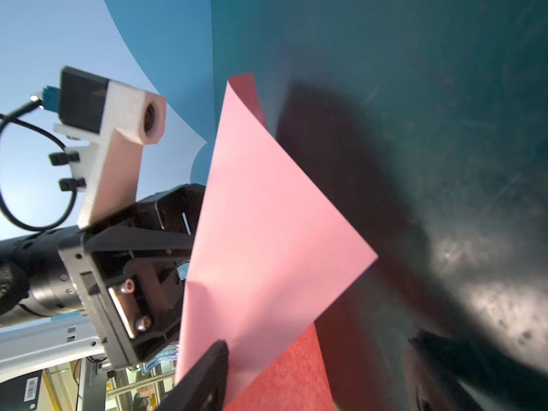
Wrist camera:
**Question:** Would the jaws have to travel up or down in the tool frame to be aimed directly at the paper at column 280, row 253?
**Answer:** up

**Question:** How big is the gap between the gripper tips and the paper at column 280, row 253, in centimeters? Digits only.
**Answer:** 3.7

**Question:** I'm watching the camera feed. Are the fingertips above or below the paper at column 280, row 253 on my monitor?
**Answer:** below

